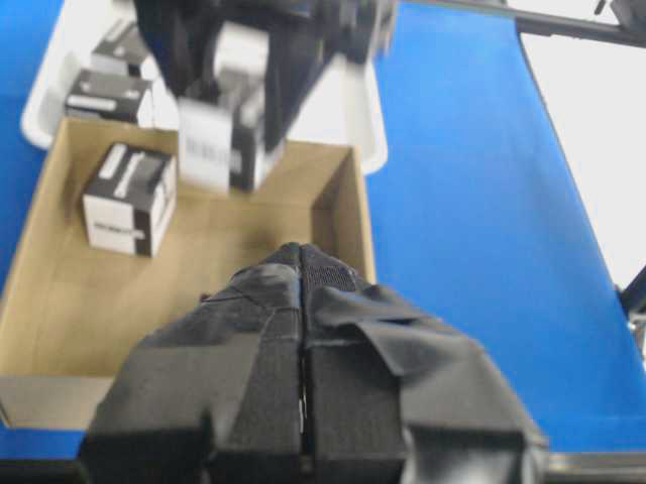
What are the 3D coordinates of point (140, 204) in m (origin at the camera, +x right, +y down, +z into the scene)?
(-0.115, -0.023, 0.435)

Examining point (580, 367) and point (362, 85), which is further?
point (362, 85)

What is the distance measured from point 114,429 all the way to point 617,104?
74.2 centimetres

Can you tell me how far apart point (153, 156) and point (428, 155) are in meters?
0.257

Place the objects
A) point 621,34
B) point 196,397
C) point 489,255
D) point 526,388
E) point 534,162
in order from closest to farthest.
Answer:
point 196,397, point 526,388, point 489,255, point 534,162, point 621,34

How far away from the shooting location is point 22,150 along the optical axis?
0.518 metres

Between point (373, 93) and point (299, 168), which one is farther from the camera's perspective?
point (373, 93)

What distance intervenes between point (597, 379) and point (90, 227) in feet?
1.256

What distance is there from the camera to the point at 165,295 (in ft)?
1.490

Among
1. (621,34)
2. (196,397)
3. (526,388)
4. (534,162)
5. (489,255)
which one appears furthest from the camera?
(621,34)

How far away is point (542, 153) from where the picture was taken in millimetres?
625

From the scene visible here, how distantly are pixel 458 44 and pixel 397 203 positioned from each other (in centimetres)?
27.2

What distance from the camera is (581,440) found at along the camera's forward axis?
1.427ft

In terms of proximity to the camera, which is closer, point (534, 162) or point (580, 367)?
point (580, 367)

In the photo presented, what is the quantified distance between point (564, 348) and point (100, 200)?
1.158ft

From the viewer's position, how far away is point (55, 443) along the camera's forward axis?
14.99 inches

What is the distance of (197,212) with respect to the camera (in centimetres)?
50.8

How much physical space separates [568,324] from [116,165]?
36.0cm

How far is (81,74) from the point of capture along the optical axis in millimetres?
509

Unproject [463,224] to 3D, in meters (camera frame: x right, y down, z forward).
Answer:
(0.130, -0.012, 0.548)

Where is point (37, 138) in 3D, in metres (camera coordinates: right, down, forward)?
(-0.206, -0.075, 0.482)

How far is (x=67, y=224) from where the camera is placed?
1.561 ft

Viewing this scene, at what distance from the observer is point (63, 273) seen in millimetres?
452
